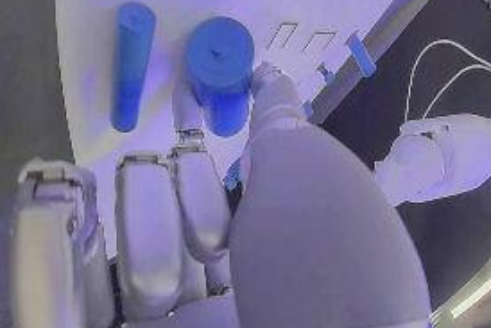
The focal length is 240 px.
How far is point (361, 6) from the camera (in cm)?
21.8
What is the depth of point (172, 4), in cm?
9.0
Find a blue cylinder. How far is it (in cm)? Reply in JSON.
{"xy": [137, 24], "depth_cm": 7.3}
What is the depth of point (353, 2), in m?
0.20
